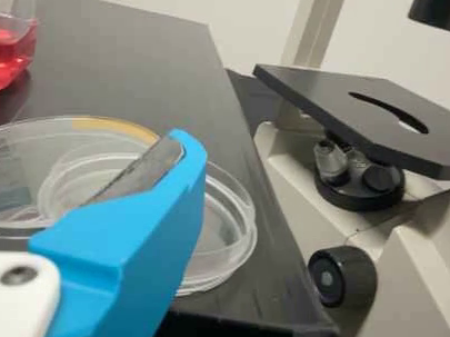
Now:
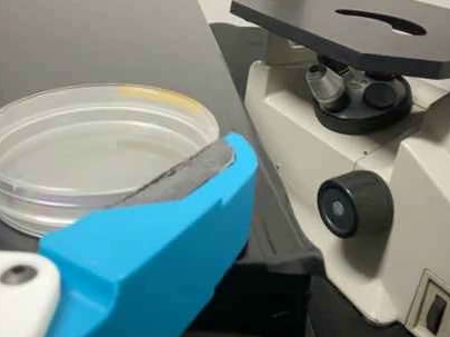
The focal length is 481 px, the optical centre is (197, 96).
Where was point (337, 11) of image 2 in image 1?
[350, 94]
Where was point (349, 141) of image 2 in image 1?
[343, 216]
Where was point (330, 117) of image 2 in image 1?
[328, 189]
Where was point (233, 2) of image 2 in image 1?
[257, 66]
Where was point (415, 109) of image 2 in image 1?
[406, 197]
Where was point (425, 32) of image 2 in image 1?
[427, 132]
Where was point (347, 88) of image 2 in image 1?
[349, 166]
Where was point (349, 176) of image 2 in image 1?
[341, 250]
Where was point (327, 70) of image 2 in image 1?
[335, 147]
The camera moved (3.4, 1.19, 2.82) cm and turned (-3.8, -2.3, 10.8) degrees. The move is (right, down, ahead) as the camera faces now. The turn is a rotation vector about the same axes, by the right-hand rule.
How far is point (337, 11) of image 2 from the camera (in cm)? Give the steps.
Match in image 1: (350, 94)
Lens distortion: small
Corrected for the turn = (350, 94) rotated by (3.8, 2.3, -10.8) degrees = (366, 31)
Disparity in x = 366 - 337 = 29 px
Pixels from centre = 366 - 197 = 169 px
Depth = (focal length * move right - pixels from centre * move ahead) / disparity = (481 * 3.4 - 169 * 2.82) / 29 = (1635.4 - 476.58) / 29 = 1158.82 / 29 = 40.0 cm
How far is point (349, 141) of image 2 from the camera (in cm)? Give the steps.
Match in image 1: (343, 216)
Lens distortion: small
Corrected for the turn = (343, 216) rotated by (3.8, 2.3, -10.8) degrees = (379, 153)
Disparity in x = 379 - 349 = 30 px
Pixels from centre = 379 - 197 = 182 px
Depth = (focal length * move right - pixels from centre * move ahead) / disparity = (481 * 3.4 - 182 * 2.82) / 30 = (1635.4 - 513.24) / 30 = 1122.16 / 30 = 37.4 cm
